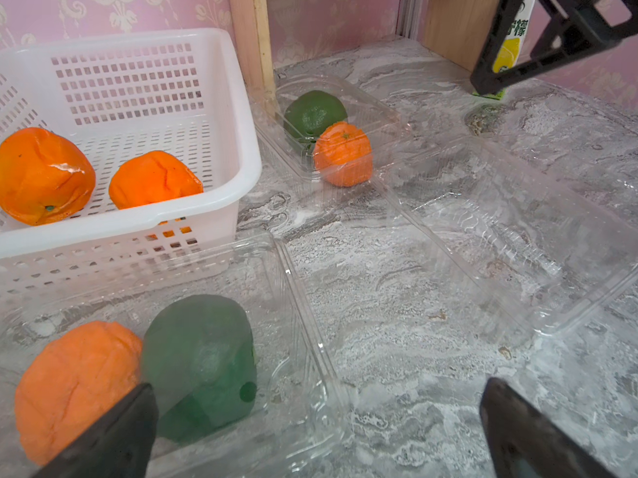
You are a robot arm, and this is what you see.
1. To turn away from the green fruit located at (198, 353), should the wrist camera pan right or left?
Right
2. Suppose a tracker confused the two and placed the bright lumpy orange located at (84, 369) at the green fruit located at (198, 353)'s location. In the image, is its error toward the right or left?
Right
